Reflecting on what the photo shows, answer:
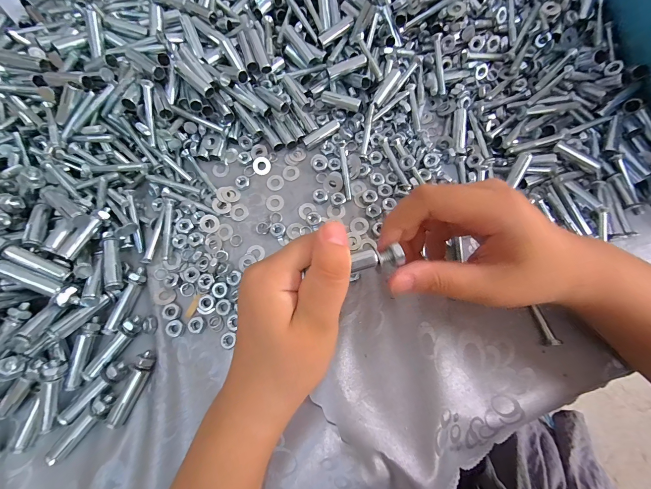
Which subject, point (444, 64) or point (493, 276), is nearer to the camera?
point (493, 276)

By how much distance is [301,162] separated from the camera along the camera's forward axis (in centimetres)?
27.7

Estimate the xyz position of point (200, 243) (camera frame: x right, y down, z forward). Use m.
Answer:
(-0.111, -0.001, 0.253)

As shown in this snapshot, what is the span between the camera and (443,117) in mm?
285

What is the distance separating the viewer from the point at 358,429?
0.682 feet

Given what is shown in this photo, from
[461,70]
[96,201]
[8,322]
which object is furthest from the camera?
[461,70]

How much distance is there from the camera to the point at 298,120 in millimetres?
280

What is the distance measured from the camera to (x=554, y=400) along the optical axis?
0.716 feet

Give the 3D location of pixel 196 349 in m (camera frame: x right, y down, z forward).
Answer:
(-0.105, 0.086, 0.232)

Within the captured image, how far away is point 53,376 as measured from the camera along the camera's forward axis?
20.7 cm

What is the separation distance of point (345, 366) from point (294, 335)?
10.3cm

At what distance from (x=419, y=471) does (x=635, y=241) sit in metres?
0.27

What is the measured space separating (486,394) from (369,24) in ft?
1.14

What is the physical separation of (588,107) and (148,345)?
447 mm

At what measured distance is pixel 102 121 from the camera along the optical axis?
25.8 cm

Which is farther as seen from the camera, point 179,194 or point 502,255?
point 179,194

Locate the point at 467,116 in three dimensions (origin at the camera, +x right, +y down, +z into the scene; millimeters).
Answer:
(135, -122, 271)

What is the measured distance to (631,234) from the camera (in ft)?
0.80

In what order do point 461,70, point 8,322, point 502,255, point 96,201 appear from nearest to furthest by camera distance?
1. point 502,255
2. point 8,322
3. point 96,201
4. point 461,70

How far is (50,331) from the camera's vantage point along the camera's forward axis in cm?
20.9

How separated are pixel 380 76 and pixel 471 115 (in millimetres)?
95

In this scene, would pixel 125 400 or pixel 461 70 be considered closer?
pixel 125 400

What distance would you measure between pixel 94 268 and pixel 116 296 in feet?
0.10
